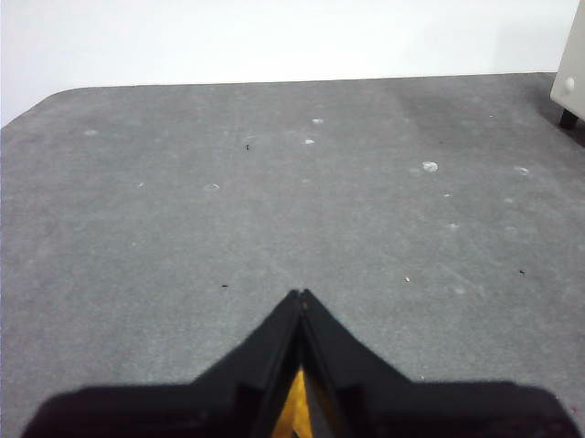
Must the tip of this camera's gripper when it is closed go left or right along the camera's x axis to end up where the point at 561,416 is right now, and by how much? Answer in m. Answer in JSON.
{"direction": "right", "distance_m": 0.032}

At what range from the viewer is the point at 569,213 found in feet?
1.210

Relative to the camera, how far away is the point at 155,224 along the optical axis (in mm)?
368

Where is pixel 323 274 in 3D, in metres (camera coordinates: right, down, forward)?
(0.018, 0.041, 0.310)

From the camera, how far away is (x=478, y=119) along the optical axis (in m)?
0.555

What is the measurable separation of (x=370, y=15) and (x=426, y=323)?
570mm

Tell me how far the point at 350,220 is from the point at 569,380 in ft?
0.635

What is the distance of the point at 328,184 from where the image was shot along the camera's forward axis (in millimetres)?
420

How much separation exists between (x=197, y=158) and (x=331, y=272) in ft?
0.795

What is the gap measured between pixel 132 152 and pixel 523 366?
443 mm

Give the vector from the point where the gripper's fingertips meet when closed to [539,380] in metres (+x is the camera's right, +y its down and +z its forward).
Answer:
(0.134, 0.061, 0.112)

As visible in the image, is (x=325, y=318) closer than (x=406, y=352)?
Yes

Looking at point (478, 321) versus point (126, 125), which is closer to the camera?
point (478, 321)

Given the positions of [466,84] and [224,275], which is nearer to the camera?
[224,275]

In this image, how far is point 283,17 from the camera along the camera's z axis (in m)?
0.671

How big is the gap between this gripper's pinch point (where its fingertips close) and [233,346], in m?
0.149

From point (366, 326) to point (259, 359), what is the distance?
19.3 cm

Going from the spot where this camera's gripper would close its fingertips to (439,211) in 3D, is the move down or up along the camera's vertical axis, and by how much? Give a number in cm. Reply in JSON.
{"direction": "up", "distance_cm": 3.7}

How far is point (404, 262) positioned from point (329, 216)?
0.274 feet

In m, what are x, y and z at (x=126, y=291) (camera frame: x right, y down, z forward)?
(-0.124, 0.052, 0.299)

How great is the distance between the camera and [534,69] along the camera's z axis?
73.7 cm

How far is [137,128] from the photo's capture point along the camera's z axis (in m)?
0.555

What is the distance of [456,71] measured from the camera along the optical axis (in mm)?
734

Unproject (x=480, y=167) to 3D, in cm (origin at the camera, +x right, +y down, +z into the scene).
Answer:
(19.3, -5.6, 44.5)

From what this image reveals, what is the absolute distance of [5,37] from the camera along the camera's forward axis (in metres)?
0.659

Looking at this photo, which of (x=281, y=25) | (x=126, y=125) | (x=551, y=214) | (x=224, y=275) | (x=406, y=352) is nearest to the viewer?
(x=406, y=352)

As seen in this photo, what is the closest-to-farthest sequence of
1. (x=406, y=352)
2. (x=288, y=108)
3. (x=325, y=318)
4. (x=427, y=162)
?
(x=325, y=318) → (x=406, y=352) → (x=427, y=162) → (x=288, y=108)
